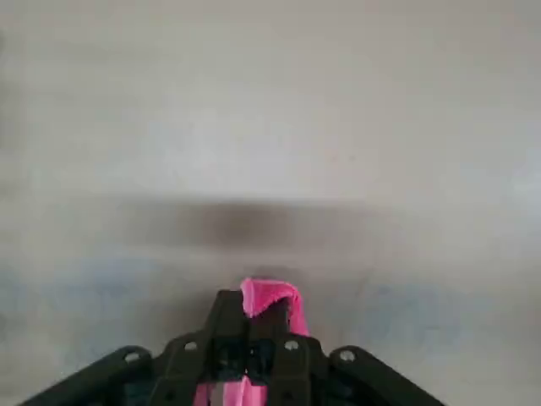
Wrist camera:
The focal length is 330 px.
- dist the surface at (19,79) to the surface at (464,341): 35 centimetres.
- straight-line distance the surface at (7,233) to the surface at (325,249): 20 centimetres.
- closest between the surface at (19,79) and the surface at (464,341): The surface at (19,79).
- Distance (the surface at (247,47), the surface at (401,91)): 11 centimetres.
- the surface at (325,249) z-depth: 23 centimetres.
